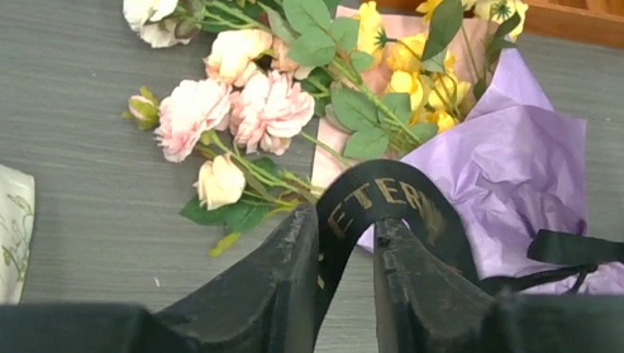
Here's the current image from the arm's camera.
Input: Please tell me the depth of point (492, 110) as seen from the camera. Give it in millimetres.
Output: 481
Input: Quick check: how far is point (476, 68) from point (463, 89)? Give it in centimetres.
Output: 2.7
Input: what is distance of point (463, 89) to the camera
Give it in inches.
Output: 20.0
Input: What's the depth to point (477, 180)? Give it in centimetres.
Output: 48.3
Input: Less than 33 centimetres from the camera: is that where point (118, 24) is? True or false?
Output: False
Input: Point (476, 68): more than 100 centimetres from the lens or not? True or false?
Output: False
